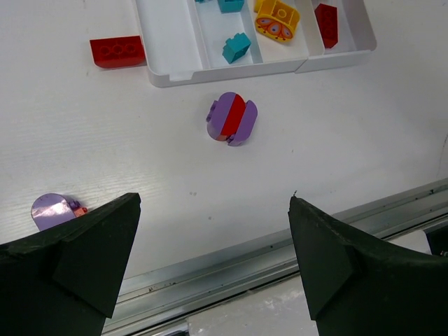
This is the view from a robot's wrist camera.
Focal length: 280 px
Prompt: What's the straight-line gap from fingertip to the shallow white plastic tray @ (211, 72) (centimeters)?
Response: 27 centimetres

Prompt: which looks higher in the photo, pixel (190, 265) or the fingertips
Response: the fingertips

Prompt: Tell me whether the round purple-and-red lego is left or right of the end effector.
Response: right

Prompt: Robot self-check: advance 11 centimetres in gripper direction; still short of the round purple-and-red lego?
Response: yes

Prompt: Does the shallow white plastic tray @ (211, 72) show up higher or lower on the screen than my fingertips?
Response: higher

